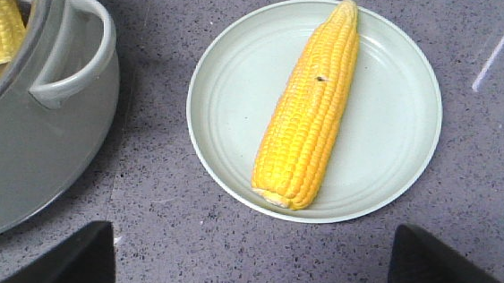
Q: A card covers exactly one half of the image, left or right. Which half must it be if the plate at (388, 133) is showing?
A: left
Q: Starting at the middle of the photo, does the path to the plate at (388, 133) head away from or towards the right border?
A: towards
